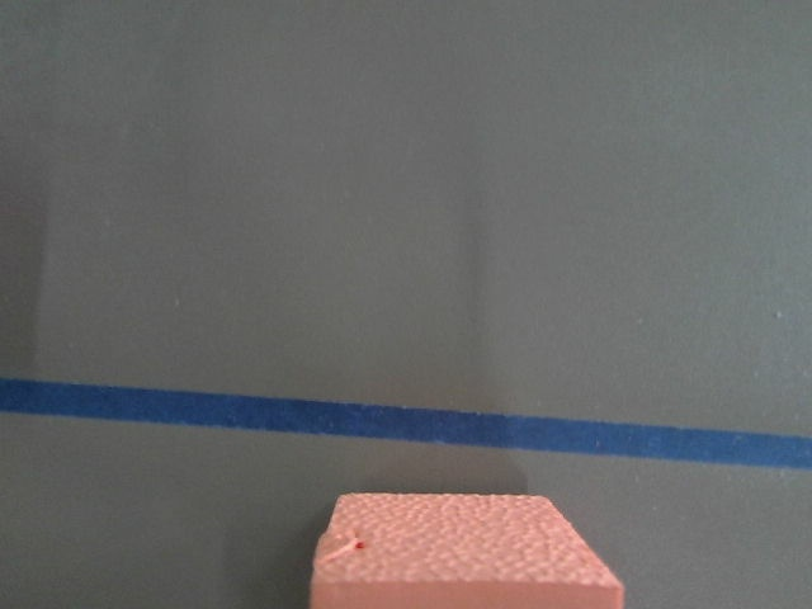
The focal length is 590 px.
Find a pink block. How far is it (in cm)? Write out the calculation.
Pixel: (393, 551)
Edge pixels: (316, 551), (593, 551)
Apparent span = 593 − 316 = 277 px
Physical span ≈ 6.0 cm
Depth = focal length × physical span / apparent span = 590 × 6.0 / 277 = 12.8 cm
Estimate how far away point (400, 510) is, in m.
0.152
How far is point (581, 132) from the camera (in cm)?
18.2
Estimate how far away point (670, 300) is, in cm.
18.0
